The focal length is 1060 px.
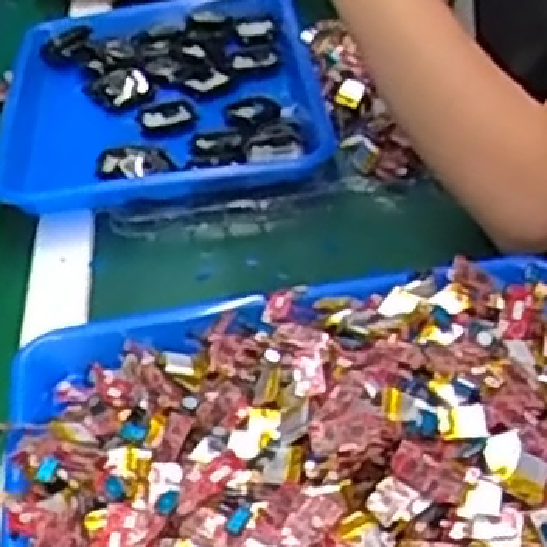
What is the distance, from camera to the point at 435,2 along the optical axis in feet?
2.135

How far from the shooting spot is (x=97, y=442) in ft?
1.805

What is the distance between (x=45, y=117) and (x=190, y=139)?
14.5 centimetres

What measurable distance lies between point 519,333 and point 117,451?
0.220 metres

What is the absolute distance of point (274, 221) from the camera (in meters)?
0.758

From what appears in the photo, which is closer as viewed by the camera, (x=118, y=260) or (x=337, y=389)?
(x=337, y=389)

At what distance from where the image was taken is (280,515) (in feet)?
1.581

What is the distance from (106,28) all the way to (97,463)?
56.3 cm

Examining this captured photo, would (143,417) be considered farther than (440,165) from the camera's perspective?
No

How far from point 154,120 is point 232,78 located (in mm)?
83

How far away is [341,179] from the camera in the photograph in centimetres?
77.4

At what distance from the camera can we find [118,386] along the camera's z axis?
571 mm

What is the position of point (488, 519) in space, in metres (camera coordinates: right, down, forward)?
(0.094, 0.108, 0.460)

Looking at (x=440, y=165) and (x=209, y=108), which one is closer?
(x=440, y=165)

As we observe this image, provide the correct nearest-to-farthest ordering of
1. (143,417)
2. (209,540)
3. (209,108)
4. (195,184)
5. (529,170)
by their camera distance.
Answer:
1. (209,540)
2. (143,417)
3. (529,170)
4. (195,184)
5. (209,108)

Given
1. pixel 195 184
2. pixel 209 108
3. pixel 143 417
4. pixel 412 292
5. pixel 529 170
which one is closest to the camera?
pixel 143 417

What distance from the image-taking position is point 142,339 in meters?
0.636

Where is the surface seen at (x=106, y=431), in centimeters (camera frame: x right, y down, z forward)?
(-8.8, 8.3, 55.4)

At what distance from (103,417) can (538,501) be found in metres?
0.231

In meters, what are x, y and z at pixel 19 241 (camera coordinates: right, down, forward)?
(-0.183, -0.023, 0.764)

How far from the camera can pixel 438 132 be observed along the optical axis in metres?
0.678

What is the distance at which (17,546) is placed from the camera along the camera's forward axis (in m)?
0.490

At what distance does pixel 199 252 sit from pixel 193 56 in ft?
0.783
